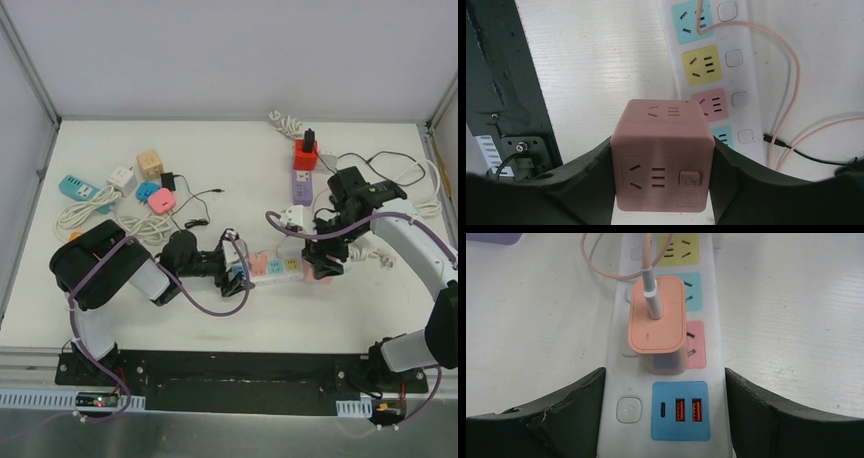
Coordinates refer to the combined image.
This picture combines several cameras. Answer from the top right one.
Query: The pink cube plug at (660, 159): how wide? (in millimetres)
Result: About 56 millimetres.
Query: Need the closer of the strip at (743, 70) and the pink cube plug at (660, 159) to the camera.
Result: The pink cube plug.
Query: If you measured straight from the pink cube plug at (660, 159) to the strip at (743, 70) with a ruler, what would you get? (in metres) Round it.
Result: About 0.16 metres.
